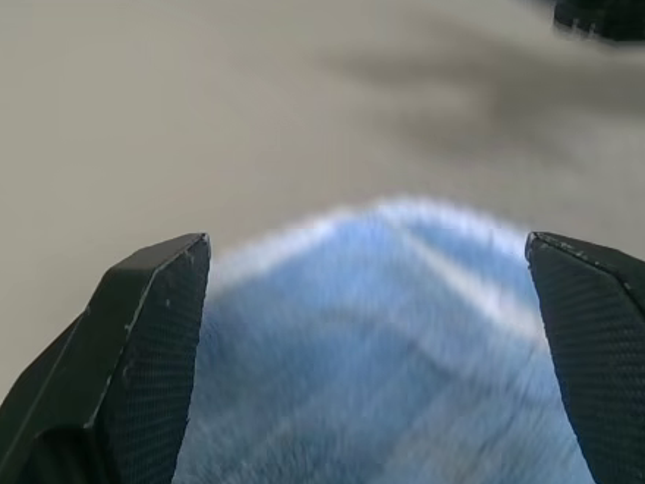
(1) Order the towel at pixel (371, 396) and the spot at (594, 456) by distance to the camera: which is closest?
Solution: The spot at (594, 456) is nearer the lens.
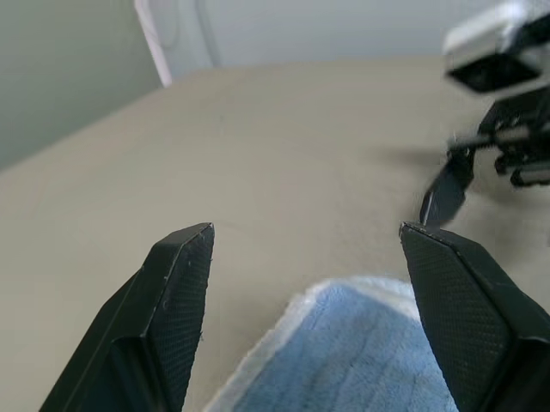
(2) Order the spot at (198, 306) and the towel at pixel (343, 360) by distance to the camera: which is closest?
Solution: The spot at (198, 306) is nearer the lens.
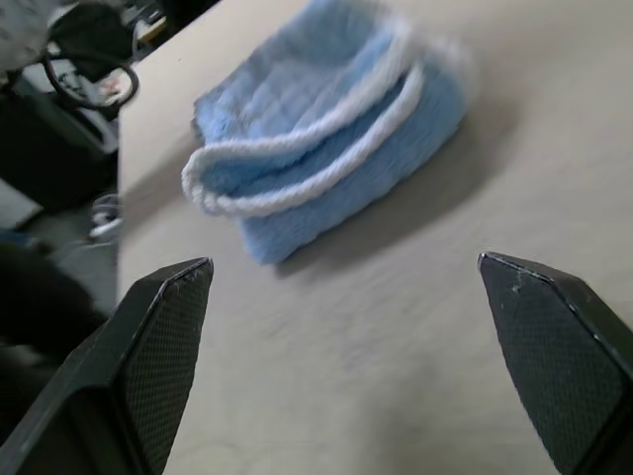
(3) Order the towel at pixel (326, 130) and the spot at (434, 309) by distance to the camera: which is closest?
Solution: The spot at (434, 309) is nearer the lens.
